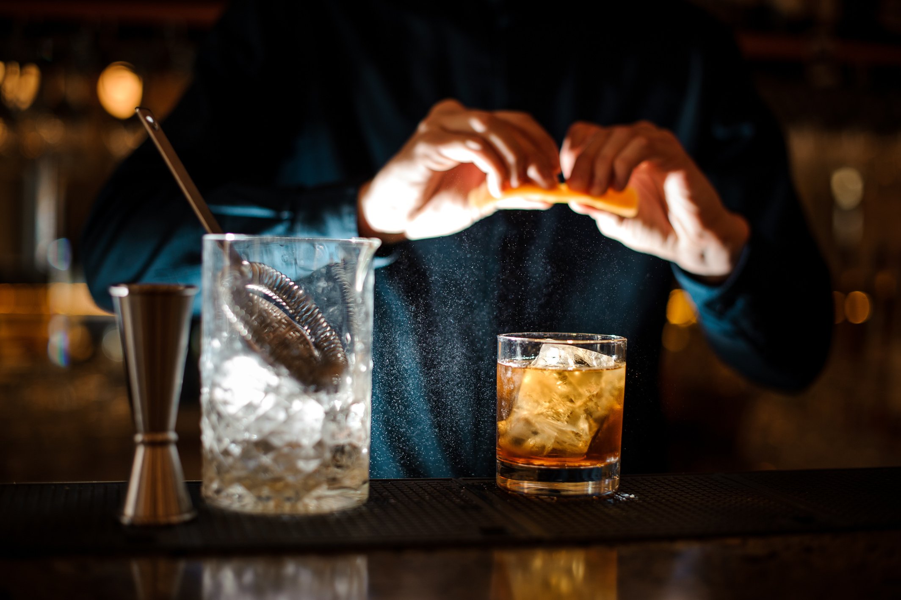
Operator: ok so the shirt cuff at (718, 290) and the orange peel at (563, 196), which one is further away from the camera in this shot
Answer in JSON.
Robot: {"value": "shirt cuff"}
Operator: Checking: how far is the metal jigger at (154, 397) from my camera right now (millimeters)? Answer in JSON.
Robot: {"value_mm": 684}
Operator: Pick the nearer of the shirt sleeve at (778, 241) and the rocks glass at (559, 412). Answer in JSON.
Robot: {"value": "rocks glass"}
